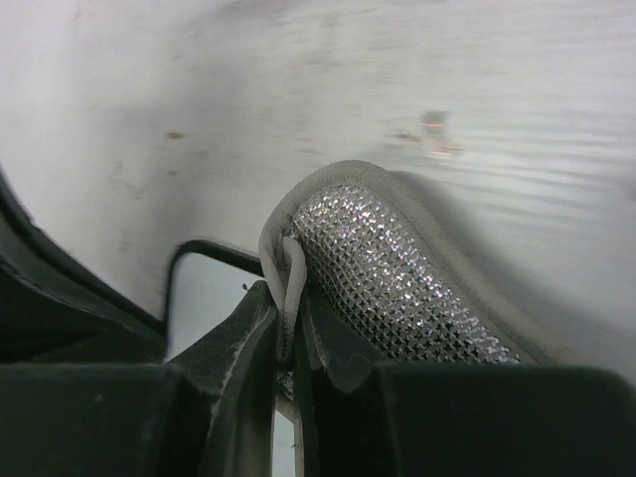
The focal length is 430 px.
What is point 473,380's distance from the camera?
0.034 meters

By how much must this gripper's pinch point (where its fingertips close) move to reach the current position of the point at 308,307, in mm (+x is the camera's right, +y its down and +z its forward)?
(9, 0, -35)

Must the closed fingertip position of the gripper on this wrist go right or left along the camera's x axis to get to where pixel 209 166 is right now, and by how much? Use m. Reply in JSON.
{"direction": "left", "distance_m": 0.036}

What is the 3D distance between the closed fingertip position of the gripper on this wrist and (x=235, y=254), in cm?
4.0

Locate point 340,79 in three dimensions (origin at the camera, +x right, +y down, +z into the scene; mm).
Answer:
(7, -54, 148)

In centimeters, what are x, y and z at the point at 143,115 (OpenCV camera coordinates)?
(-8.9, -6.2, 21.4)

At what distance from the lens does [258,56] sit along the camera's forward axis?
0.551 ft

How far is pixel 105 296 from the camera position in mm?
178

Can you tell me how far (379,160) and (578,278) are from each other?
65 millimetres

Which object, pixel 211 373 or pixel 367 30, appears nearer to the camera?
pixel 211 373

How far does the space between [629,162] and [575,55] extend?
0.097 ft

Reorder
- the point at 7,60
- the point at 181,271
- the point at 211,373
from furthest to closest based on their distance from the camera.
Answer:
the point at 7,60
the point at 181,271
the point at 211,373

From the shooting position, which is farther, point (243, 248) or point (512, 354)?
point (243, 248)

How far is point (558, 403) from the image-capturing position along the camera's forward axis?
0.033m

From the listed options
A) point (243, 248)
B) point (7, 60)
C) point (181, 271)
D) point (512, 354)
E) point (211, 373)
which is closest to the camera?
point (211, 373)

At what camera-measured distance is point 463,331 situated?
0.111m

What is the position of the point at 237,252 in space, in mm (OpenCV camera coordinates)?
(-34, 6, 179)

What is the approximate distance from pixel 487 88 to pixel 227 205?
10.8 centimetres

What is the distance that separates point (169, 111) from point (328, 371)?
16.9 cm

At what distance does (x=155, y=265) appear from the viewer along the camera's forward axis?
0.214 meters

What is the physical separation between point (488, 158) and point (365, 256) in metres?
0.044

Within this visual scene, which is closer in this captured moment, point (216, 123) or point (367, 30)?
point (367, 30)

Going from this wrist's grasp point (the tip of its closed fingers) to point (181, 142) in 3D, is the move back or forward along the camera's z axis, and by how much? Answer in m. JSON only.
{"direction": "forward", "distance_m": 0.049}

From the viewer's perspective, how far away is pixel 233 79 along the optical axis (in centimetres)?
17.7

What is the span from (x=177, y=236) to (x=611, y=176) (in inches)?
6.60

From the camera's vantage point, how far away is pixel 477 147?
124 millimetres

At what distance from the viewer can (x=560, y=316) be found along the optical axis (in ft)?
0.374
